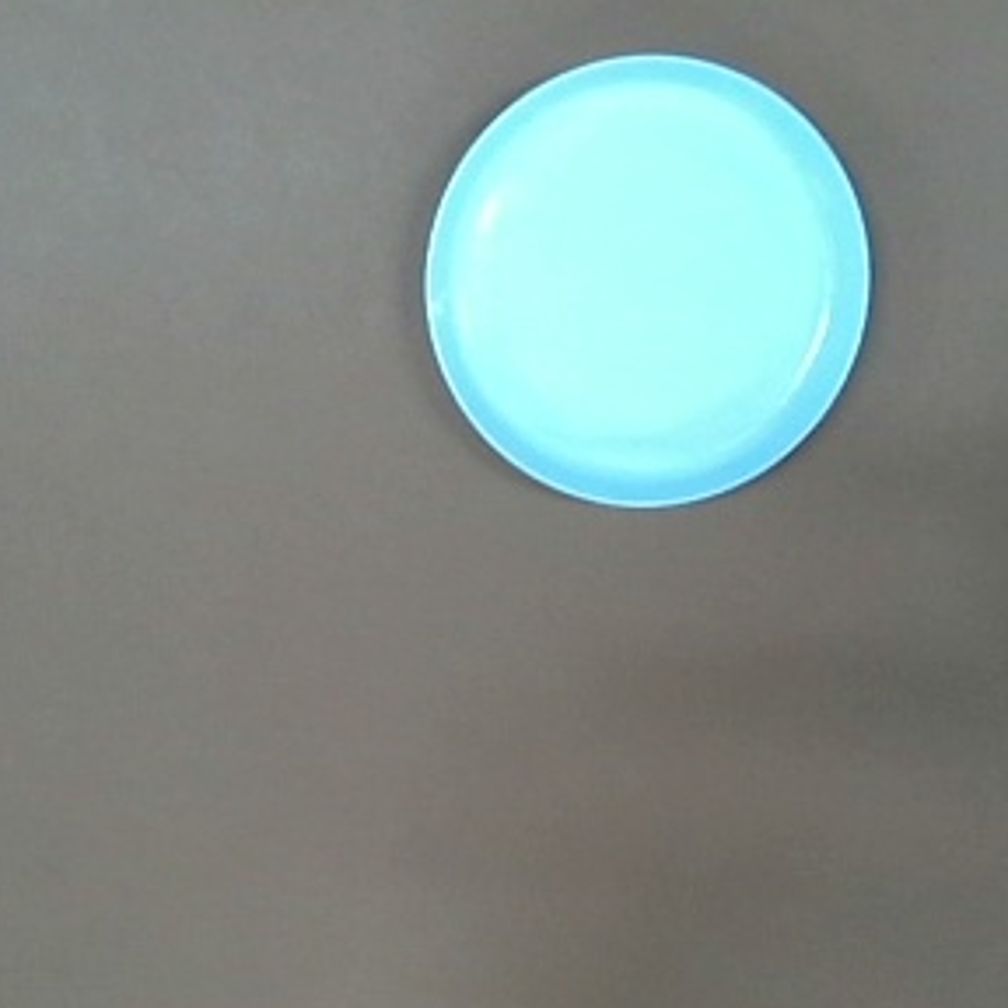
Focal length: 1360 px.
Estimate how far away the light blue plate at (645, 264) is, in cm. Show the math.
Actual size: about 18.4 cm
Opposite edges: (649, 57), (649, 505)
Apparent size = 505 - 57 = 448 px
Distance = focal length * actual size / apparent size = 1360 * 18.4 / 448 = 55.9 cm
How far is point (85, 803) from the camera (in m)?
0.65
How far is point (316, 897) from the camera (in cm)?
65.4
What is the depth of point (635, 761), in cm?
63.5
